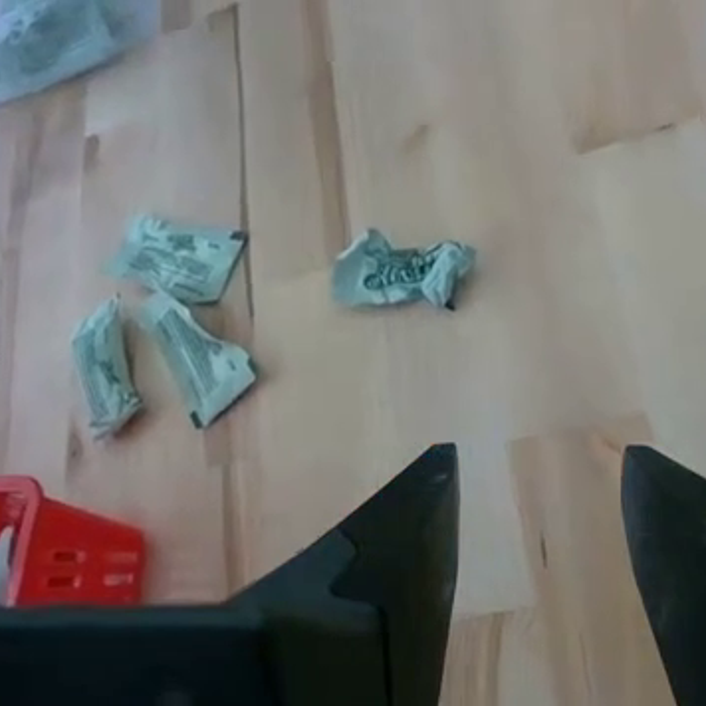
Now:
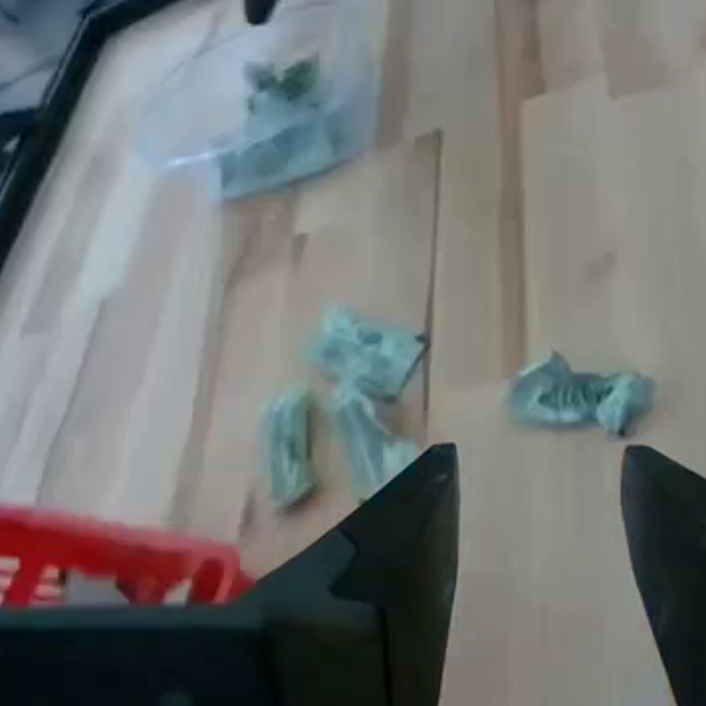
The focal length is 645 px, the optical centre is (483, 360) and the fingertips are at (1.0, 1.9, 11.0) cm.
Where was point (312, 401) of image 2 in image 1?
[127, 317]
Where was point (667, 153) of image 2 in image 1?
[476, 11]
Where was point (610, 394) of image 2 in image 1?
[432, 268]
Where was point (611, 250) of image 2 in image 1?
[427, 121]
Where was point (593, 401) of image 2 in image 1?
[417, 277]
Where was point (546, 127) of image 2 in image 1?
out of view
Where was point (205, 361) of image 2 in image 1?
out of view
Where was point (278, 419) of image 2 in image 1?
[90, 341]
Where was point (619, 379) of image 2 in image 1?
[441, 251]
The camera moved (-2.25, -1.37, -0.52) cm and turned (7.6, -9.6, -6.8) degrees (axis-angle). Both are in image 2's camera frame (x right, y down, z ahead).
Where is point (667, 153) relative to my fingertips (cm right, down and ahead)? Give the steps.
Same point in image 1: (476, 11)
Lens distortion: small
Without the rotation = (476, 11) rotated by (-7.6, 9.6, 6.8) degrees = (617, 118)
Parallax in x = 617 - 667 = -50 px
Pixels from centre = 617 - 483 = 134 px
Depth = (focal length * move right - pixels from centre * move ahead) / parallax = (645 * (-2.25) - 134 * (-0.52)) / (-50) = (-1451.25 - (-69.68)) / (-50) = -1381.57 / (-50) = 27.6 cm
Right of the camera = (x - centre x) * depth / focal length = (667 - 483) * 27.6 / 645 = 7.9 cm
Down from the camera = (y - centre y) * depth / focal length = (153 - 360) * 27.6 / 645 = -8.9 cm
From the fingertips = (right, down, depth) - fingertips = (7.9, -8.9, 27.6) - (1.0, 1.9, 11.0) = (6.9, -10.8, 16.6) cm
Between the fingers? no
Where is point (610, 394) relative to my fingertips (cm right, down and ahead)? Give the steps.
Same point in image 1: (432, 268)
Lens distortion: small
Without the rotation = (432, 268) rotated by (-7.6, 9.6, 6.8) degrees = (546, 355)
Parallax in x = 546 - 610 = -64 px
Pixels from centre = 546 - 483 = 63 px
Depth = (focal length * move right - pixels from centre * move ahead) / parallax = (645 * (-2.25) - 63 * (-0.52)) / (-64) = (-1451.25 - (-32.76)) / (-64) = -1418.49 / (-64) = 22.2 cm
Right of the camera = (x - centre x) * depth / focal length = (610 - 483) * 22.2 / 645 = 4.4 cm
Down from the camera = (y - centre y) * depth / focal length = (394 - 360) * 22.2 / 645 = 1.2 cm
From the fingertips = (right, down, depth) - fingertips = (4.4, 1.2, 22.2) - (1.0, 1.9, 11.0) = (3.4, -0.7, 11.2) cm
Between the fingers? no
